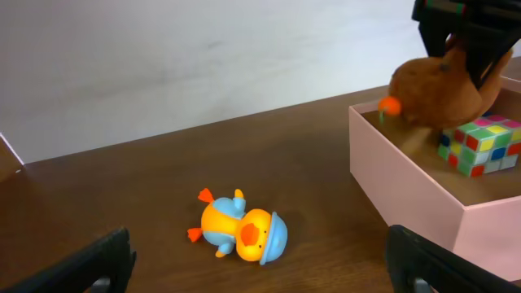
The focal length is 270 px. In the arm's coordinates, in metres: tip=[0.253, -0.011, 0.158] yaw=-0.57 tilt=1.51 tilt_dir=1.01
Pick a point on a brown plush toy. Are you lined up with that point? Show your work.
Brown plush toy: pixel (431, 93)
Spot straight below the gripper: below the image
Gap right in the image ≈ 0.156 m
Gap up in the image ≈ 0.171 m
Image right, in the arm's axes = (cos(yaw), sin(yaw)) = (cos(-0.57), sin(-0.57)) = (0.842, -0.540)
Image up, in the arm's axes = (-sin(yaw), cos(yaw)) = (0.540, 0.842)
Move = gap right × image right + gap up × image up = 0.156 × (0.842, -0.540) + 0.171 × (0.540, 0.842) = (0.224, 0.060) m
New position = tip + move = (0.253, -0.011) + (0.224, 0.060) = (0.477, 0.049) m
Distance to move = √(0.224² + 0.060²) = 0.232 m
Lined up (within 0.02 m)? 0.232 ≥ 0.02, so no
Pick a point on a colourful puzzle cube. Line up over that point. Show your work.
Colourful puzzle cube: pixel (480, 146)
Spot straight below the gripper: below the image
Gap right in the image ≈ 0.233 m
Gap up in the image ≈ 0.194 m
Image right, in the arm's axes = (cos(yaw), sin(yaw)) = (cos(-0.57), sin(-0.57)) = (0.842, -0.540)
Image up, in the arm's axes = (-sin(yaw), cos(yaw)) = (0.540, 0.842)
Move = gap right × image right + gap up × image up = 0.233 × (0.842, -0.540) + 0.194 × (0.540, 0.842) = (0.301, 0.038) m
New position = tip + move = (0.253, -0.011) + (0.301, 0.038) = (0.554, 0.027) m
Distance to move = √(0.301² + 0.038²) = 0.303 m
Lined up to begin with (within 0.02 m)? 0.303 ≥ 0.02, so no
